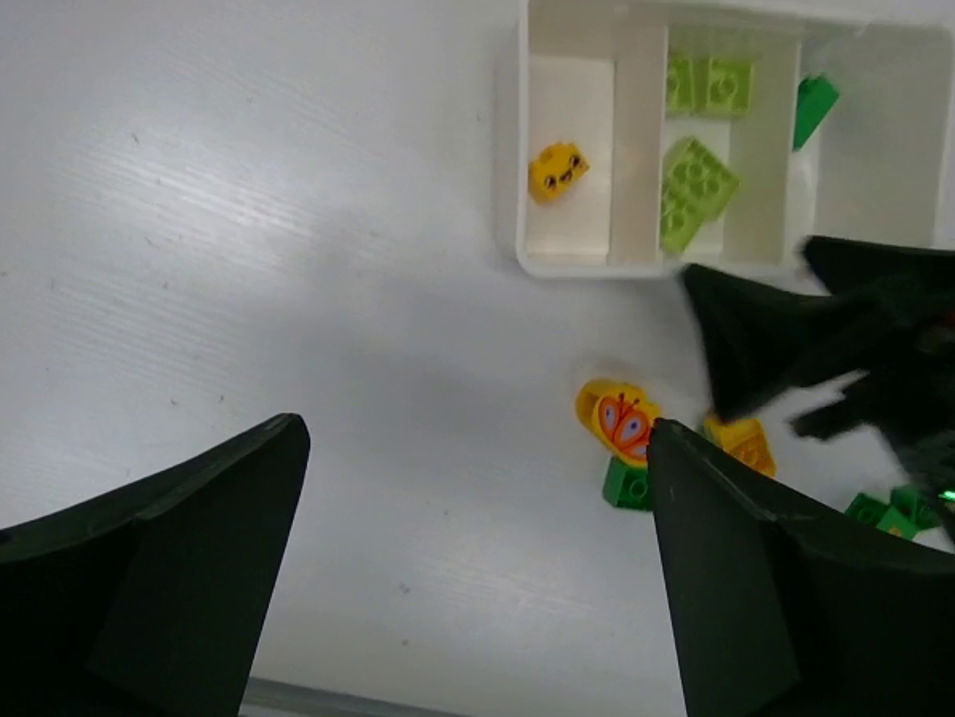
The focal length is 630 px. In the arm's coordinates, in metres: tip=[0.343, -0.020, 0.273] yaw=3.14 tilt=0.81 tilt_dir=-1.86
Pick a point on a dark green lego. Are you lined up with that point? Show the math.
Dark green lego: pixel (818, 95)
Spot straight below the gripper: (369, 343)
Offset right in the image ~ 0.287 m
Offset up in the image ~ 0.161 m
Image right, in the arm's axes = (cos(yaw), sin(yaw)) = (cos(3.14), sin(3.14)) = (-1.000, 0.002)
Image up, in the arm's axes = (-sin(yaw), cos(yaw)) = (-0.002, -1.000)
Move = offset right * image right + offset up * image up = 0.287 * (-1.000, 0.002) + 0.161 * (-0.002, -1.000) = (-0.287, -0.160) m
Target = tip + move = (0.343, -0.020) + (-0.287, -0.160) = (0.056, -0.180) m
Distance to move = sqrt((-0.287)**2 + (-0.160)**2) = 0.329 m
Lined up (within 0.02 m)? 0.329 >= 0.02, so no
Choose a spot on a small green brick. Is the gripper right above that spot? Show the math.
Small green brick: pixel (626, 490)
Spot straight below the gripper: (369, 343)
Offset right in the image ~ 0.173 m
Offset up in the image ~ -0.104 m
Image right, in the arm's axes = (cos(yaw), sin(yaw)) = (cos(3.14), sin(3.14)) = (-1.000, 0.002)
Image up, in the arm's axes = (-sin(yaw), cos(yaw)) = (-0.002, -1.000)
Move = offset right * image right + offset up * image up = 0.173 * (-1.000, 0.002) + (-0.104) * (-0.002, -1.000) = (-0.173, 0.104) m
Target = tip + move = (0.343, -0.020) + (-0.173, 0.104) = (0.170, 0.084) m
Distance to move = sqrt((-0.173)**2 + 0.104**2) = 0.202 m
Lined up (within 0.02 m)? 0.202 >= 0.02, so no
